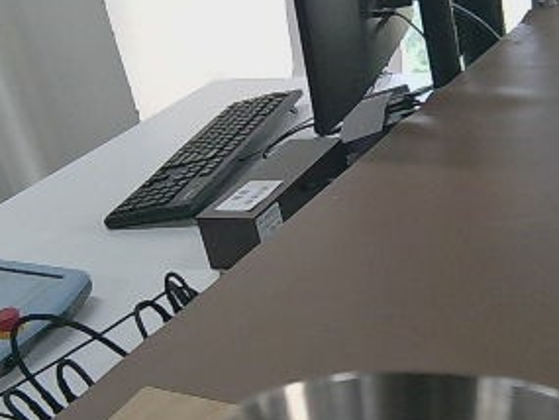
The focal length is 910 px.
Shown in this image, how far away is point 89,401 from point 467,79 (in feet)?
2.289

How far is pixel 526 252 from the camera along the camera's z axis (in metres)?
0.728

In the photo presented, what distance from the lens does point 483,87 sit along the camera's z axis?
1.123 m

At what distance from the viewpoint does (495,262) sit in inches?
28.61

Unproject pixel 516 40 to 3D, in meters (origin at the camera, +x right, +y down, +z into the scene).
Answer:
(0.333, -0.238, 1.274)

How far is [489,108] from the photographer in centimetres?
105.2

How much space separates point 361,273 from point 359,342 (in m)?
0.105

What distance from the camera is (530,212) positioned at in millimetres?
788

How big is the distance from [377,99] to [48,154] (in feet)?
5.151

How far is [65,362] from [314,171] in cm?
45.1

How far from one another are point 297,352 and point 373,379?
41.9 centimetres

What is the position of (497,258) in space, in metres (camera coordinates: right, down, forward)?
(0.176, 0.039, 0.729)

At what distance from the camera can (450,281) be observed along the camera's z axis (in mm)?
714

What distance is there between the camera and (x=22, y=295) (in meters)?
1.059

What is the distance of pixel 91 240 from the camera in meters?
1.234

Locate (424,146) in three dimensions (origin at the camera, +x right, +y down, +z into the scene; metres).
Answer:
(0.158, -0.069, 0.990)

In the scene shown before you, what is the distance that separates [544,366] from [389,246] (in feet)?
0.768

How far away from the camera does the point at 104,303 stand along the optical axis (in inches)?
41.27
